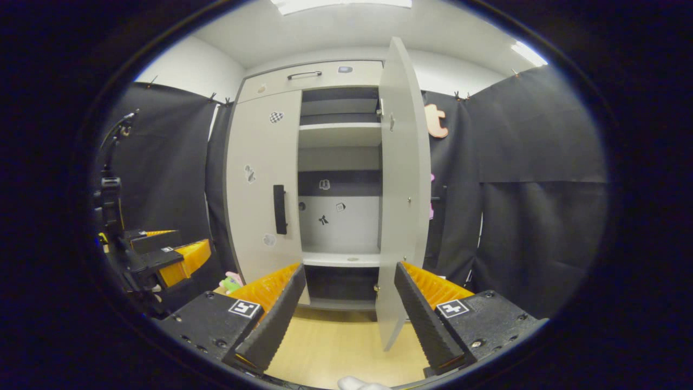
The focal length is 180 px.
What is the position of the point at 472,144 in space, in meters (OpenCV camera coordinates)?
(0.838, -0.418, 0.894)

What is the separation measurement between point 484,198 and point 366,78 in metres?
1.052

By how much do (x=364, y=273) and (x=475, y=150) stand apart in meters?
1.108

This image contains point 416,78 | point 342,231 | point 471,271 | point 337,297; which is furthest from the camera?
point 471,271

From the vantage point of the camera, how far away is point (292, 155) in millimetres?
422

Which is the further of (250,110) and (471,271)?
(471,271)

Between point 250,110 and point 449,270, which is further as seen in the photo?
point 449,270

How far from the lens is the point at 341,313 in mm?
612

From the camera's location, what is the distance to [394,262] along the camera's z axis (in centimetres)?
28.6

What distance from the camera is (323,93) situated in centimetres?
45.2

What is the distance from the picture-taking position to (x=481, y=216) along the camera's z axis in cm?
92.6

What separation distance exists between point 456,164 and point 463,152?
0.116 meters

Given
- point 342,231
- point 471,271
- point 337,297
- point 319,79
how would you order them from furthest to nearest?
point 471,271 > point 342,231 > point 337,297 > point 319,79

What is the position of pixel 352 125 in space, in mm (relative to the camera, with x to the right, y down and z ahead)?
(13, -220, 419)

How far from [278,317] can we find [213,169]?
3.677ft

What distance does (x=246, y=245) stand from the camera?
45.7 centimetres

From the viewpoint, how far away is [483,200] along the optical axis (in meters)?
0.893

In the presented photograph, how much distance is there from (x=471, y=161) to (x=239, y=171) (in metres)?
1.235

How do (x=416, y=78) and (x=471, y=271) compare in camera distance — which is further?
(x=471, y=271)

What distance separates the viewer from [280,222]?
16.25 inches

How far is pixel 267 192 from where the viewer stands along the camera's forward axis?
1.414ft

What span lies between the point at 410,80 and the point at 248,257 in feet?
2.077

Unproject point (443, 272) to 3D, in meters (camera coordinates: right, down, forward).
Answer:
(0.688, 0.599, 1.006)
